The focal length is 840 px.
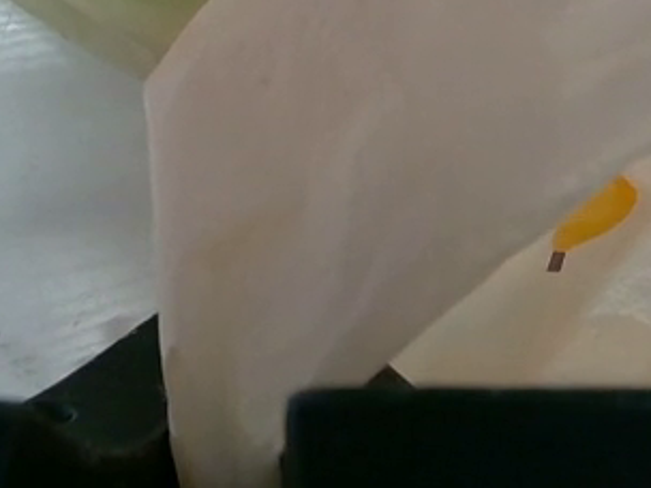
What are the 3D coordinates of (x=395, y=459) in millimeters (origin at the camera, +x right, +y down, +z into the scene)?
(3, 8, 33)

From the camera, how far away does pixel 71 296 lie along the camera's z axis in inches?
9.70

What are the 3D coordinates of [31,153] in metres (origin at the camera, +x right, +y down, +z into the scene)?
(-0.084, -0.026, 0.235)

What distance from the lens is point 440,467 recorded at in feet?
0.107

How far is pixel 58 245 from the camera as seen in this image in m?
0.242

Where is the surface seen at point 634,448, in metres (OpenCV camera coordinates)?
(0.012, 0.008, 0.034)

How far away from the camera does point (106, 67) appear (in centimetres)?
23.8

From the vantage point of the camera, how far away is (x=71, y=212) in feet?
0.794

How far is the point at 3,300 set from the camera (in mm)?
240

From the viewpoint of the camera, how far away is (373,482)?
1.28 inches

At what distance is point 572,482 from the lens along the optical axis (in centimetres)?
3.3

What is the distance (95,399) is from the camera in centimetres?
8.0
